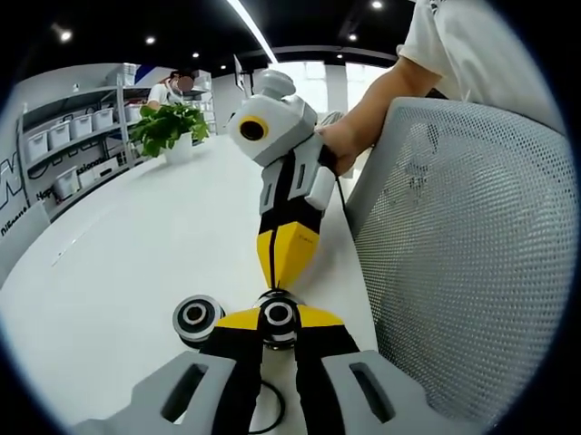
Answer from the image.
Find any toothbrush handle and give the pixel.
not in this picture
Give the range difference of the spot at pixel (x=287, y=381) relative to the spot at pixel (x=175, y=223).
-7 in
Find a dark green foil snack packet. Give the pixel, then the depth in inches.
not in this picture
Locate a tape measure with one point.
not in the image
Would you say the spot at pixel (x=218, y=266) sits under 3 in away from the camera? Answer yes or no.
no
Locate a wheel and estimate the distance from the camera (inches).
(x=279, y=314), 5 in
